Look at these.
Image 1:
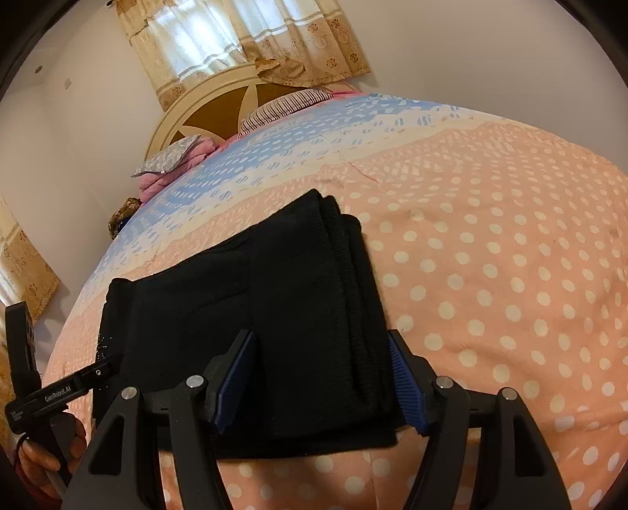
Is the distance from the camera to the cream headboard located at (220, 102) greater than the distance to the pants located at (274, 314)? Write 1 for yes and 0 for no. 1
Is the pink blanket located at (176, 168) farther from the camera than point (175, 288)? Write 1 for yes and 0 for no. 1
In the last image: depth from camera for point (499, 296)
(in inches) 4.1 inches
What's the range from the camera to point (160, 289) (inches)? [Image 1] 6.9 inches
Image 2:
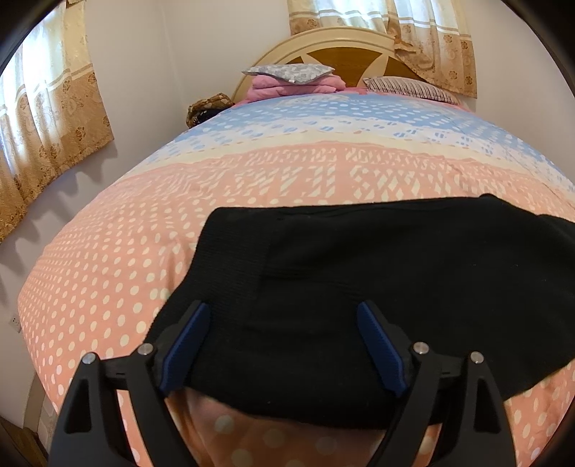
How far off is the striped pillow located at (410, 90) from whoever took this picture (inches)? 37.3 inches
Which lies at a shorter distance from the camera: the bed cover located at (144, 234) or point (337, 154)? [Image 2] the bed cover located at (144, 234)
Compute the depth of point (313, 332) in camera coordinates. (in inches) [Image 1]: 4.1 inches
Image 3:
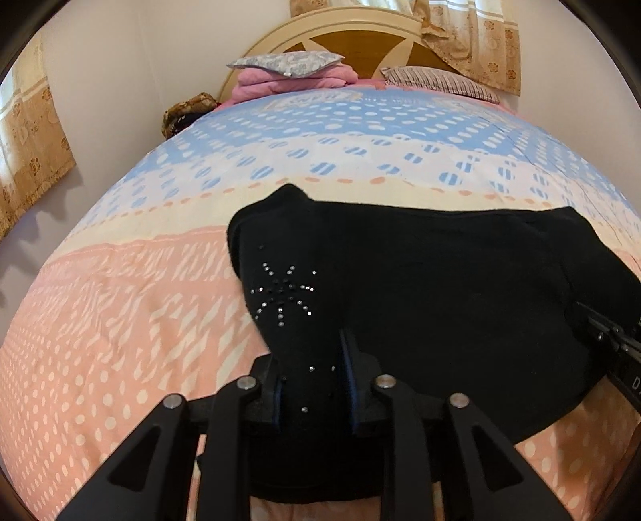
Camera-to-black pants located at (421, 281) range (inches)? 4.5 inches
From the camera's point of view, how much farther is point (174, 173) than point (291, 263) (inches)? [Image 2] 8.3 inches
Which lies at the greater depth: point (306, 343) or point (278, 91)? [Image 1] point (278, 91)
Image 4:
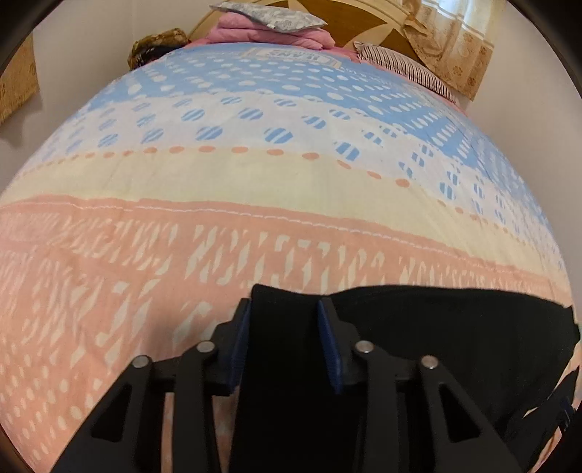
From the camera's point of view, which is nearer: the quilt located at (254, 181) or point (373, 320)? point (373, 320)
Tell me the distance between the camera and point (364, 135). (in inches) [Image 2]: 12.9 inches
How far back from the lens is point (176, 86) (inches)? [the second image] 55.5 inches
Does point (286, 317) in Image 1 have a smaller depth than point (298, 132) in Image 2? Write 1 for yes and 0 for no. 1
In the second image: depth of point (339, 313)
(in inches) 4.2 inches
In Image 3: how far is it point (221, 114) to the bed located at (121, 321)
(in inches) 34.3 inches
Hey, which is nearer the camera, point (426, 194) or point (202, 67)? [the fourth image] point (426, 194)
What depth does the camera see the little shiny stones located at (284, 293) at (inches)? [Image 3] 4.1 inches
